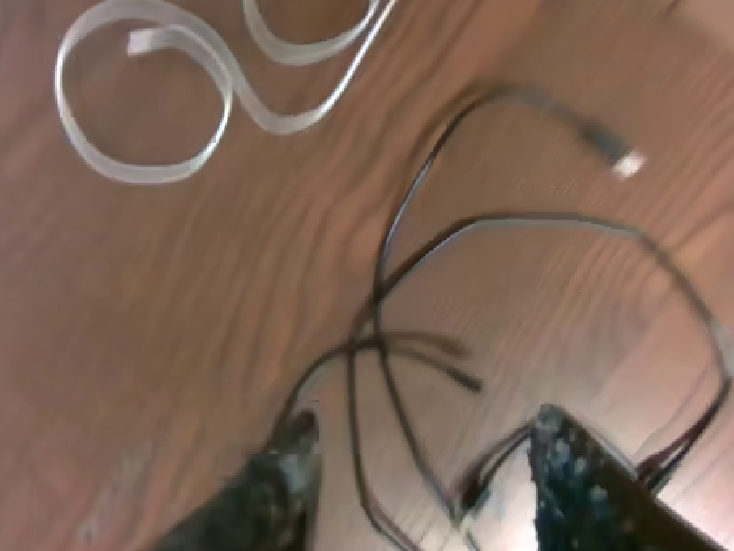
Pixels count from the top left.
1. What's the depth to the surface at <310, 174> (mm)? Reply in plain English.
It's about 375 mm away.
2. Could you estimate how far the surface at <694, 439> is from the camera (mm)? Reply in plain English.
Close to 336 mm.
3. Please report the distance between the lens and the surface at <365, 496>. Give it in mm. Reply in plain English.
That's 364 mm.
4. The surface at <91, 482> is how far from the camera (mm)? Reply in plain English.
I'd say 389 mm.
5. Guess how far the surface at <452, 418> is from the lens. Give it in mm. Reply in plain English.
About 358 mm.
